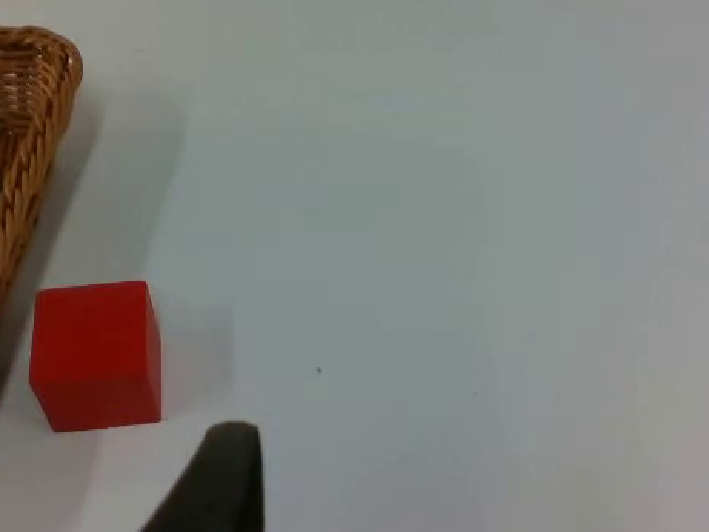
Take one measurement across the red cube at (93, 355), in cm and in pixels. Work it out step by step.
Actual size: about 6.6 cm
Edge pixels: (88, 284), (100, 428)
Size in the image = sqrt((100 - 88)^2 + (428 - 284)^2) = 144 px
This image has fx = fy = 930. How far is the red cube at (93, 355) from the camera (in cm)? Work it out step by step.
Distance from the camera = focal length * actual size / size in the image = 930 * 6.6 / 144 = 42.6 cm
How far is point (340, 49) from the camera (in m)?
0.600
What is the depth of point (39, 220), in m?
0.513
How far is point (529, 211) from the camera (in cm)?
51.2
